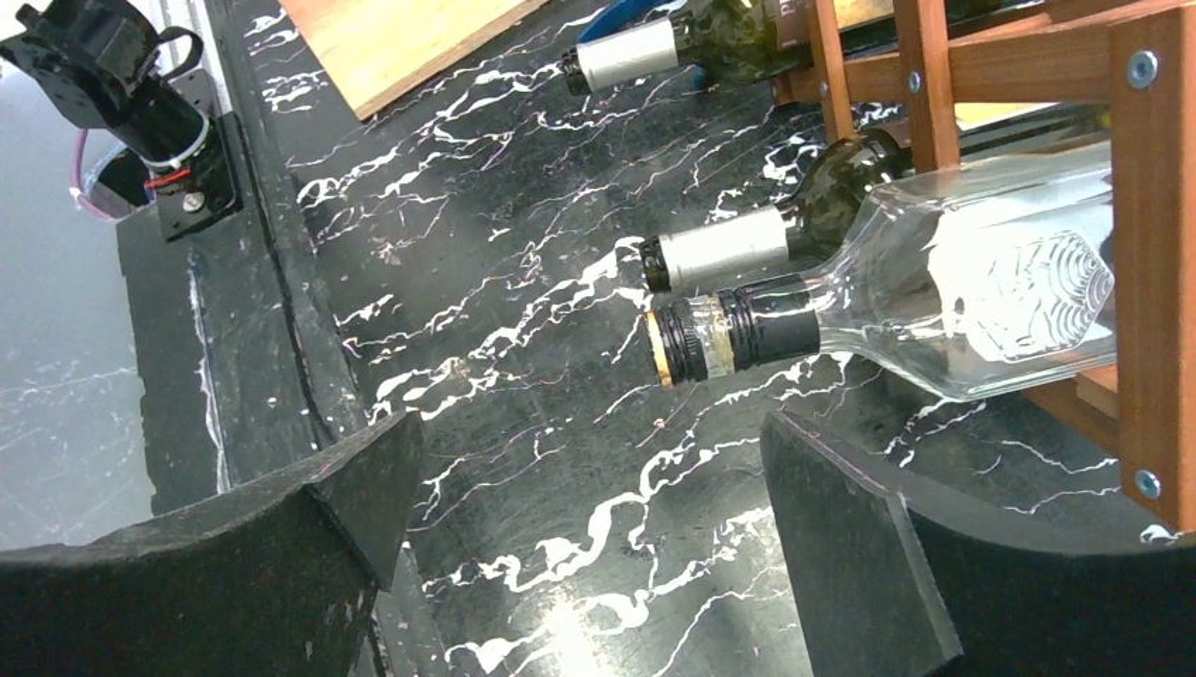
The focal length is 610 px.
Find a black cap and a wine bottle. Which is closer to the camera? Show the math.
Black cap: pixel (570, 66), depth ≈ 36.8 cm
Wine bottle: pixel (790, 232), depth ≈ 28.7 cm
Depths: 28.7 < 36.8
Closer: wine bottle
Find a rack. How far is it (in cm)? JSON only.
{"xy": [1069, 50], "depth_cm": 15.7}
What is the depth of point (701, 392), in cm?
35.7
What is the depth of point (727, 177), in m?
0.42
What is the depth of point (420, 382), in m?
0.40
